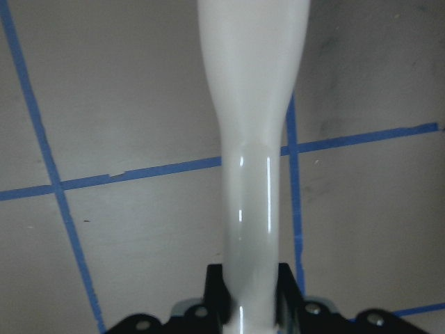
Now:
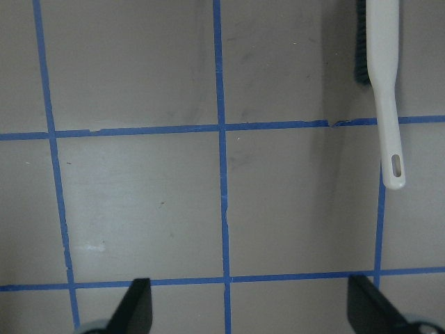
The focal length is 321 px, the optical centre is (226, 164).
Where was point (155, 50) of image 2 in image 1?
[190, 50]
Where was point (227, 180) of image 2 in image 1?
[303, 216]
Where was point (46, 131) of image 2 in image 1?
[49, 183]
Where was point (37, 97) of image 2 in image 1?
[27, 138]
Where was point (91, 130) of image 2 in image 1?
[111, 175]
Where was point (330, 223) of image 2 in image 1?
[434, 250]
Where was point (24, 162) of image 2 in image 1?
[25, 227]
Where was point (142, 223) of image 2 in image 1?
[194, 280]
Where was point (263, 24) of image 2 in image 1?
out of view
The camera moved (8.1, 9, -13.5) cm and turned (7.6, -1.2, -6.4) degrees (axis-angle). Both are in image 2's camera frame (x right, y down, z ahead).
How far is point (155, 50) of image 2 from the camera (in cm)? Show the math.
Same point in image 1: (190, 50)
Lens distortion: small
With the camera's turn undone = (190, 50) rotated by (-7.6, 1.2, 6.4) degrees = (208, 93)
Disparity in x = 208 − 155 = 53 px
Pixels from centre = 208 − 226 = -18 px
Depth = (focal length × move right − pixels from centre × move ahead) ÷ disparity = (321 × 8.1 − (-18) × (-13.5)) ÷ 53 = (2600.1 − 243) ÷ 53 = 2357.1 ÷ 53 = 44.5 cm
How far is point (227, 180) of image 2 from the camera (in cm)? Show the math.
Same point in image 1: (303, 216)
Lens distortion: small
With the camera's turn undone = (303, 216) rotated by (-7.6, 1.2, 6.4) degrees = (304, 270)
Disparity in y = 270 − 180 = 90 px
Pixels from centre = 270 − 164 = 106 px
Depth = (focal length × move down − pixels from centre × move ahead) ÷ disparity = (321 × 9 − 106 × (-13.5)) ÷ 90 = (2889 − (-1431)) ÷ 90 = 4320 ÷ 90 = 48.0 cm
